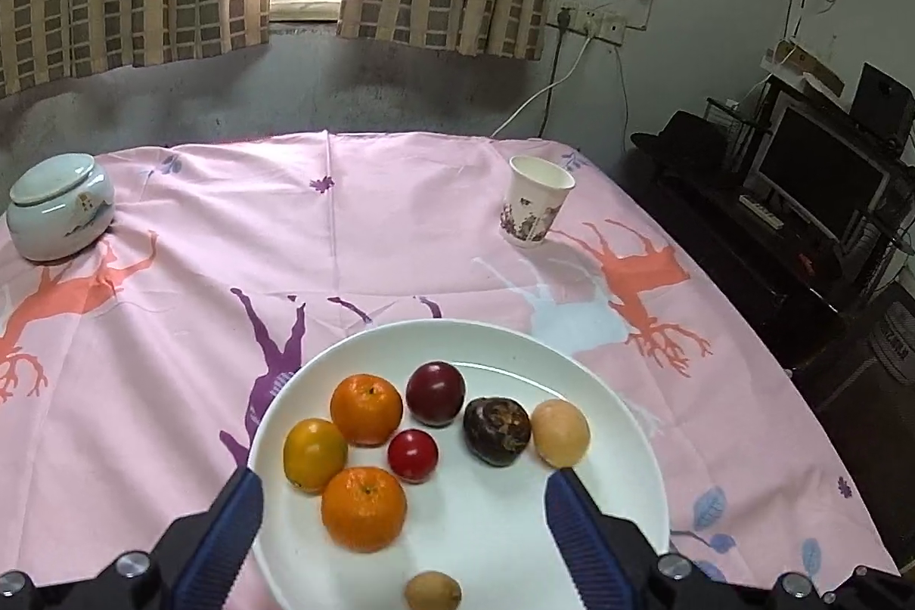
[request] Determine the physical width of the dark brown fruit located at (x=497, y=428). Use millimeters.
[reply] I'd estimate 43 millimeters.
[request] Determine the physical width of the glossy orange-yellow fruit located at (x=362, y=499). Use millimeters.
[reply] I'd estimate 43 millimeters.
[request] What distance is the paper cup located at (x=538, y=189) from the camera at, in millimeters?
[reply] 424 millimeters.
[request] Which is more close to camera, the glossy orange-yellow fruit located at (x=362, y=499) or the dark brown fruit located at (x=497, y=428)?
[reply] The glossy orange-yellow fruit is closest.
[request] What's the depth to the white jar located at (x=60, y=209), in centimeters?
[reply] 36.4 centimeters.
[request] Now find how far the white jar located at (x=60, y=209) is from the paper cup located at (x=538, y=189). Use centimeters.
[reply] Somewhere around 48.7 centimeters.
